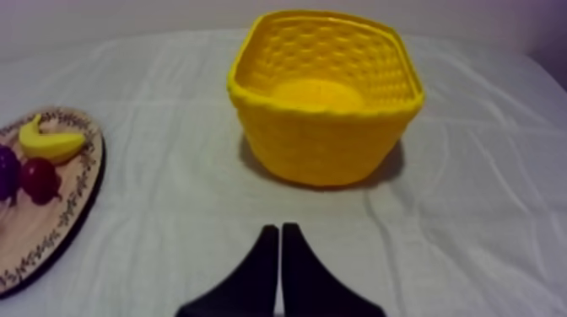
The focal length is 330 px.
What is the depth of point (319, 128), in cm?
26.4
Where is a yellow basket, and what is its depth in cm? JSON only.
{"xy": [325, 126], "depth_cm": 26.2}
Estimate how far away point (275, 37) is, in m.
0.406
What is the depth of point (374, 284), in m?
0.264
